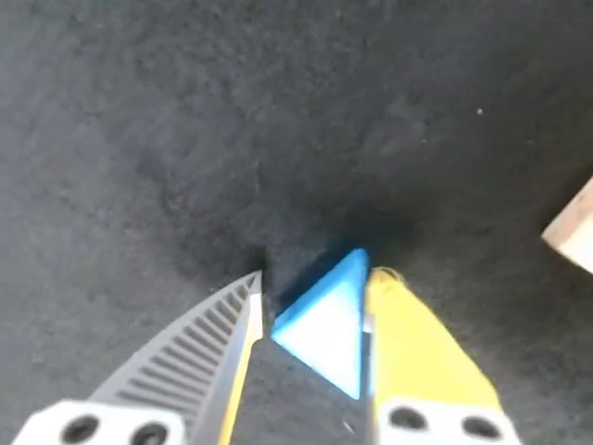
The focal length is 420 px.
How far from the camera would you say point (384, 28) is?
0.103m

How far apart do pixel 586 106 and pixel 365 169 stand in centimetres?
5.8

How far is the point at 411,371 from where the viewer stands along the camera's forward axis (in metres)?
0.087

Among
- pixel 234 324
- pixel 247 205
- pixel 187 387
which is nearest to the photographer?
pixel 187 387

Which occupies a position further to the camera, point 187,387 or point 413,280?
point 413,280

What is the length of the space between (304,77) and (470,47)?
4.1 centimetres

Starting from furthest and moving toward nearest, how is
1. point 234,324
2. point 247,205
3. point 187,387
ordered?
point 247,205 → point 234,324 → point 187,387

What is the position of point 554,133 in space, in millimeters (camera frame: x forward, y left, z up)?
(111, -70, 22)

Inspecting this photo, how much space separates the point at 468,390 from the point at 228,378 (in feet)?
0.163

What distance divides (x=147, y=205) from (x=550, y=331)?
13.3 centimetres

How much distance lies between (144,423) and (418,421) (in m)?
0.047

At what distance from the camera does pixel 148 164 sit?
12.2 centimetres

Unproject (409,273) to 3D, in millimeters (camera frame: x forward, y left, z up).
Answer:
(130, -38, -17)

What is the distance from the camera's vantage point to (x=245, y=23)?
4.15 inches

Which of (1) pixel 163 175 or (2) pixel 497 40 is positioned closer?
(2) pixel 497 40

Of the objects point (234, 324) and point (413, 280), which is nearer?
point (234, 324)

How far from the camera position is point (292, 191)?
0.123 m

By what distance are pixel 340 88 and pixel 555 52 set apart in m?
0.053

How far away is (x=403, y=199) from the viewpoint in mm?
121

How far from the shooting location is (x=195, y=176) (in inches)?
4.84

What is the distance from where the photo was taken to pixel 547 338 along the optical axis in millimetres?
137

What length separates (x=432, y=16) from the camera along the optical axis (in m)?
0.101

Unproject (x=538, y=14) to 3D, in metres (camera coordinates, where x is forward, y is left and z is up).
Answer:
(0.099, -0.059, 0.048)
